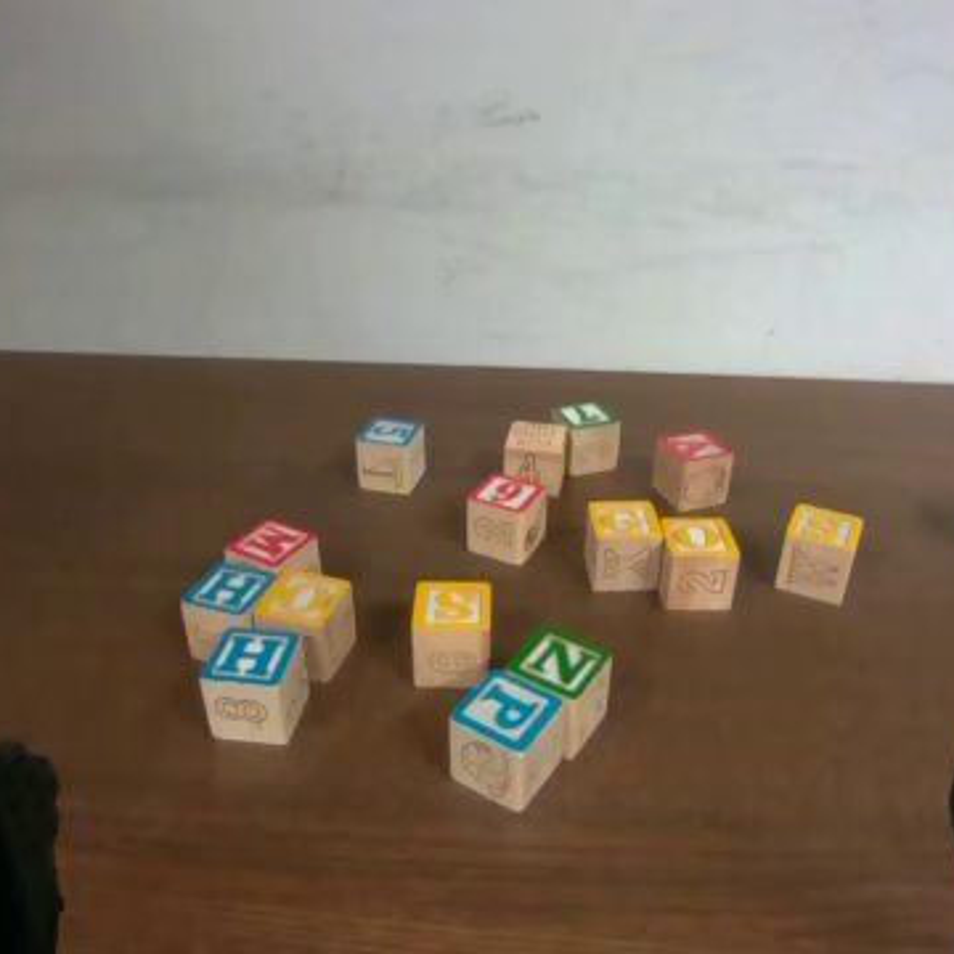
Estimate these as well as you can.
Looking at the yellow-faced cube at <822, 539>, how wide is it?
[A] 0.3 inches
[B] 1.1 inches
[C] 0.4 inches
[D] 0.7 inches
B
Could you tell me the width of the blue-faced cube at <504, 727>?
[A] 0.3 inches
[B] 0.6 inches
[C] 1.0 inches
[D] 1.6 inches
D
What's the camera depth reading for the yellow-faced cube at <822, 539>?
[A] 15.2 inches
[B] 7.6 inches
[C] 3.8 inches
A
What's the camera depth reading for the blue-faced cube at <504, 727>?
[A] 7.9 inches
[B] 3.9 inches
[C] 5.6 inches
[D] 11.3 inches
D
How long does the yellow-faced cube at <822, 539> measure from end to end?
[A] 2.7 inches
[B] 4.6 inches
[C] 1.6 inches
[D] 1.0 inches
C
